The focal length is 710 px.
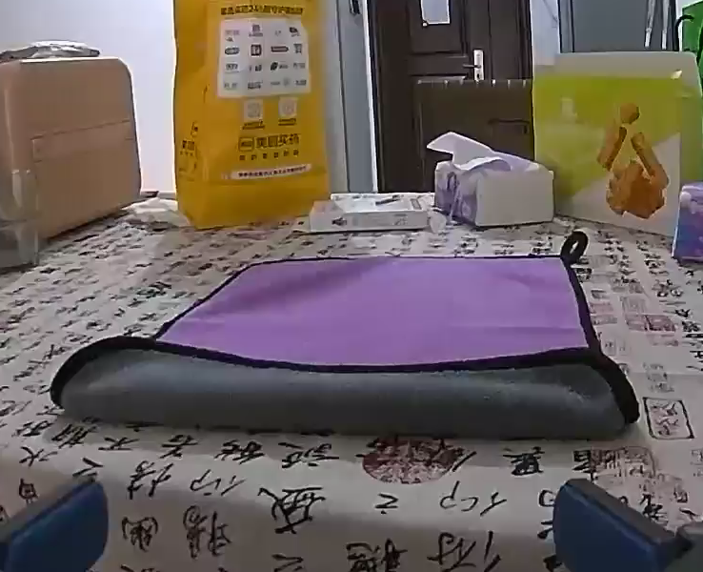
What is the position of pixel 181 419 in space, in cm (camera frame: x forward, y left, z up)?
(34.5, 8.5, -6.7)

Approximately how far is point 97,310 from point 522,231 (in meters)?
0.447

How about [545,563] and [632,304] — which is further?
[632,304]

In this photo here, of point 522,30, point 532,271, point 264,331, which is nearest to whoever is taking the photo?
point 264,331

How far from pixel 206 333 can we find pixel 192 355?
0.299 feet

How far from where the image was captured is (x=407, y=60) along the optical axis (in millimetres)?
4986

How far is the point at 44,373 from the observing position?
0.420 meters

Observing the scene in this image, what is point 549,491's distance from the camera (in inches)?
10.71

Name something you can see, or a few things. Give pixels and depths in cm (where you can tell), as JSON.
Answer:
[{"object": "dark door", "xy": [446, 51], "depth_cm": 488.2}, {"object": "towel", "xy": [360, 356]}]

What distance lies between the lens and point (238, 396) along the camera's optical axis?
341 millimetres

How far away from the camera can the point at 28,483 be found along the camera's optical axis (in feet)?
1.015

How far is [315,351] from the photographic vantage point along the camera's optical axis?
427 millimetres

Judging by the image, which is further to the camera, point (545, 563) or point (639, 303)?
point (639, 303)

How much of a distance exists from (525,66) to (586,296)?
4685 millimetres

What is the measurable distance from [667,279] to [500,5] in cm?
469.1

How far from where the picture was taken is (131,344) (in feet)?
1.237

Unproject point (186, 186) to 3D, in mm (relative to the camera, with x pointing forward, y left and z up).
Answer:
(886, 211, 128)

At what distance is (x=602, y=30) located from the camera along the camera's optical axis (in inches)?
121.68
